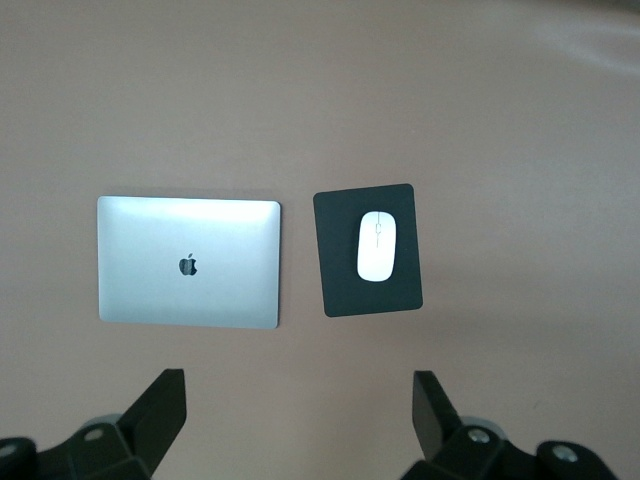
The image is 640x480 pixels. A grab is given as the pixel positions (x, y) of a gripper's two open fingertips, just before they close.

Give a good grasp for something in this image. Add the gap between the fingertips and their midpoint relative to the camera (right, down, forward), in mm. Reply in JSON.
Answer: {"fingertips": [[352, 245], [398, 246]], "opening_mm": 76, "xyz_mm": [85, 2, 633]}

